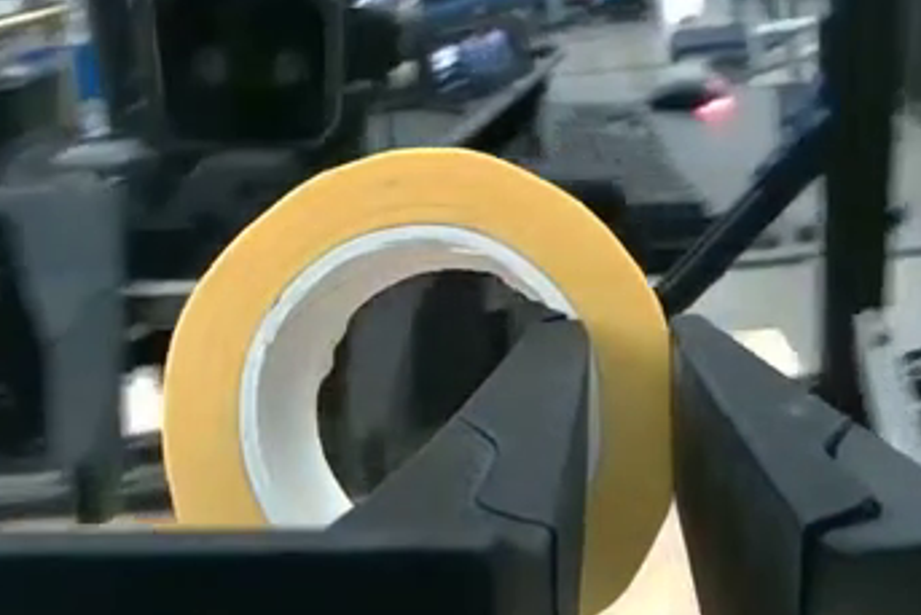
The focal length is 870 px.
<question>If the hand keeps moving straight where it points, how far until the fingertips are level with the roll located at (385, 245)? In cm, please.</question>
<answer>Still 0.7 cm.</answer>
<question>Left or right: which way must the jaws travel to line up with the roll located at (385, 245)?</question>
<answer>It's left for the roll located at (385, 245).</answer>
